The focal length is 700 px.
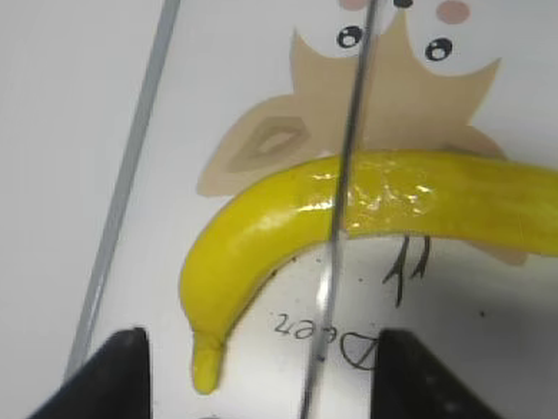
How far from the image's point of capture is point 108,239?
318 mm

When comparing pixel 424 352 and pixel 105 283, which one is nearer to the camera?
pixel 424 352

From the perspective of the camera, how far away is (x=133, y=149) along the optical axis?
0.32 m

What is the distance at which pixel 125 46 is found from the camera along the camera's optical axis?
1.089 feet

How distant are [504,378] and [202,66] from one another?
0.18 metres

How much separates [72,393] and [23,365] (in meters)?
0.25

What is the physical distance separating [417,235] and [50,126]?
182 mm

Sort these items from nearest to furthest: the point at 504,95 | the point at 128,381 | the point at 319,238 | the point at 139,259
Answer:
the point at 128,381
the point at 319,238
the point at 504,95
the point at 139,259

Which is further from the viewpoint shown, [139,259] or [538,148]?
[139,259]

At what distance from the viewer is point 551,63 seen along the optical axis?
291 millimetres

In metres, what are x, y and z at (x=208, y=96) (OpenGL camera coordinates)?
(-0.032, 0.051, -0.316)

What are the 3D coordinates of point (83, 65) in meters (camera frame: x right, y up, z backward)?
(-0.094, 0.070, -0.335)

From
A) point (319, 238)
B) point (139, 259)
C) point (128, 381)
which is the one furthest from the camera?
point (139, 259)

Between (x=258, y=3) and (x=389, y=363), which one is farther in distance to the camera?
(x=258, y=3)

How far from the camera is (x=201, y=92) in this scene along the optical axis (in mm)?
317

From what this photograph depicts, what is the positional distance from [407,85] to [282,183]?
2.86 inches

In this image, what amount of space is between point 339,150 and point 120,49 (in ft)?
0.39

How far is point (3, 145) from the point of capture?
33.9 cm

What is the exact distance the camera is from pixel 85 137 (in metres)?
0.33

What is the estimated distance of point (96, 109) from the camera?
0.33 metres

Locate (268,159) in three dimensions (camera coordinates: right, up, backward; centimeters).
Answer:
(-0.5, 2.2, -30.7)

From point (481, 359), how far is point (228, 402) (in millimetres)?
104

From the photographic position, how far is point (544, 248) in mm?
259
